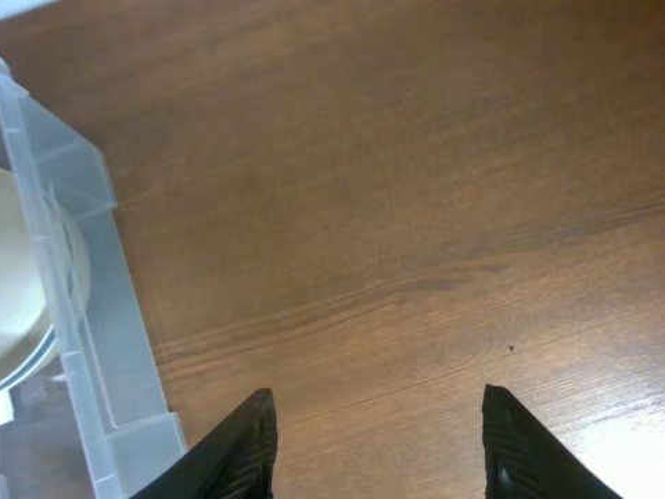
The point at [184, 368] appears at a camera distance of 425 mm.
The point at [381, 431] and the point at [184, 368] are 188 mm apart.
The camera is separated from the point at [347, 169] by 431 mm.
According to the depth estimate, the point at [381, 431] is 392 mm from the camera.
